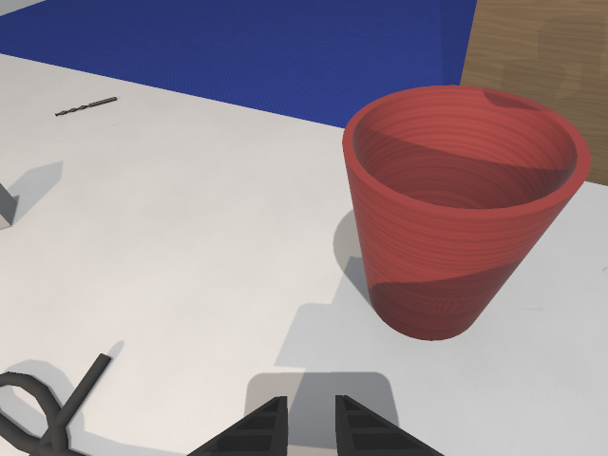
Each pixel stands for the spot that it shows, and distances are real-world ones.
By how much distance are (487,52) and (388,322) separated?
1286 millimetres

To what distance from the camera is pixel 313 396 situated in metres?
0.138

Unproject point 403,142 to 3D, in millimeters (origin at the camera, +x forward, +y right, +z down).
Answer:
(142, 37, -32)

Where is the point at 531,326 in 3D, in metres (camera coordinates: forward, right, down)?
(0.149, 0.089, 0.039)

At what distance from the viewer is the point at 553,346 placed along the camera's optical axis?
14.3 centimetres

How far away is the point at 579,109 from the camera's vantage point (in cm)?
114.8

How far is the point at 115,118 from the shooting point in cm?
30.4

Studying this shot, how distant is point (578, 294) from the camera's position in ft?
0.516

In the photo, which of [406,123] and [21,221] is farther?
[21,221]

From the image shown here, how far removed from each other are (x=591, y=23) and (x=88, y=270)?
131.2 centimetres

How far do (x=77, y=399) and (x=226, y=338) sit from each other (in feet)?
0.189

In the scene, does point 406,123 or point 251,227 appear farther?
point 251,227

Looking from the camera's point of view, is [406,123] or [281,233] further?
[281,233]

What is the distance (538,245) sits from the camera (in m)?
0.177

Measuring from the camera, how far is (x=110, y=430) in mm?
137

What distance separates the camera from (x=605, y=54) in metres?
1.031

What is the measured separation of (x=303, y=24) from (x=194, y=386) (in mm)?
2893

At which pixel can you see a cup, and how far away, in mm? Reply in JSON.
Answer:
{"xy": [460, 168], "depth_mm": 146}
